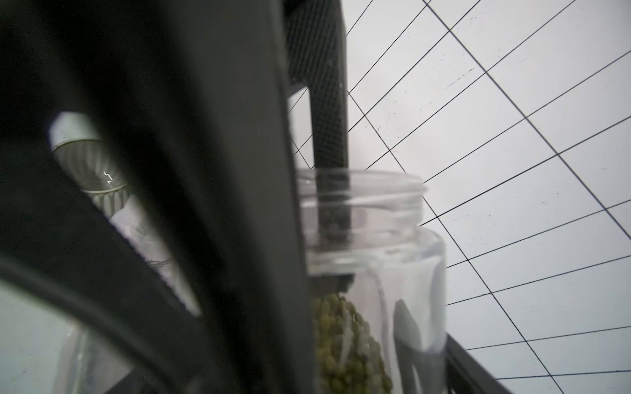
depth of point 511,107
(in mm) 303 mm, roughly.
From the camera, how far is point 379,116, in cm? It's about 40.2 cm away.
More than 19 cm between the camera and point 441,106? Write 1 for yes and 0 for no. 1
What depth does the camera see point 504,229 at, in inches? Around 13.0 in.
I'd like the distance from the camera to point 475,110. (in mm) 325 mm, roughly.
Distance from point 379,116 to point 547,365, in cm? Around 43.8 cm.
